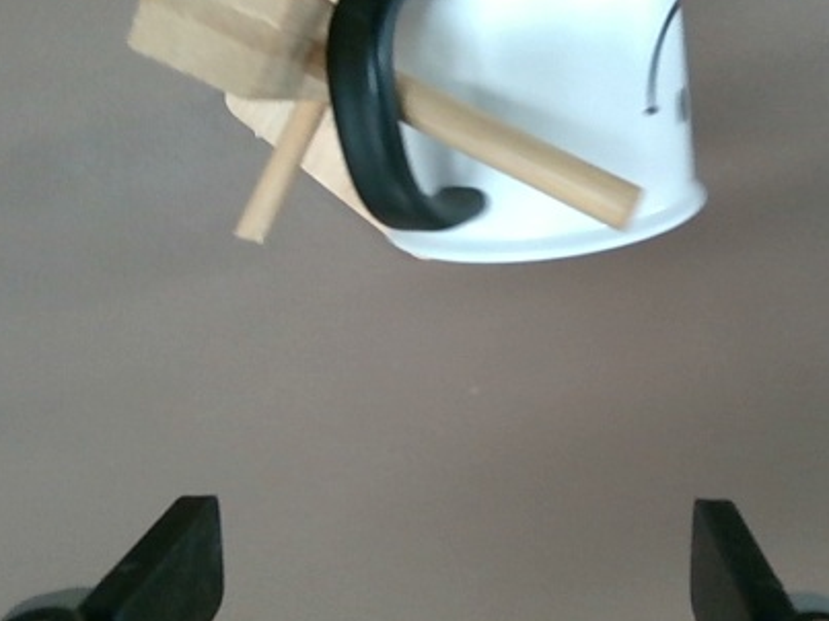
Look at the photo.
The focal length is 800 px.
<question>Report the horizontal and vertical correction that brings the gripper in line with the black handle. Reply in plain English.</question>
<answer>Slide 19 millimetres left and 94 millimetres up.</answer>
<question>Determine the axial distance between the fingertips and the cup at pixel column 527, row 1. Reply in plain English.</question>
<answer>Estimated 30 millimetres.</answer>
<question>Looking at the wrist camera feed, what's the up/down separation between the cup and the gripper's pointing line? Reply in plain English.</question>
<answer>Approximately 115 millimetres up.</answer>
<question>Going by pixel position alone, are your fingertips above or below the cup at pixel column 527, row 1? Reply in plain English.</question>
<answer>The fingertips appear below the cup at pixel column 527, row 1 in the image.</answer>
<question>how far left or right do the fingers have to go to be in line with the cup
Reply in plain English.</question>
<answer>My estimate is 15 millimetres right.</answer>
